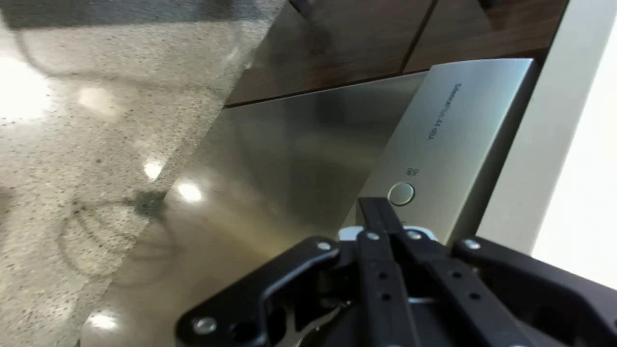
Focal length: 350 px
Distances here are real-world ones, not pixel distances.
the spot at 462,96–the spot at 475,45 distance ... 7.7 cm
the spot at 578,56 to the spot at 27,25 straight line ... 93.5 cm
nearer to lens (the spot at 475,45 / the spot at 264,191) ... the spot at 475,45
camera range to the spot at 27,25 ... 72.7 cm
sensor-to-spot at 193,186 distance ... 77.9 cm
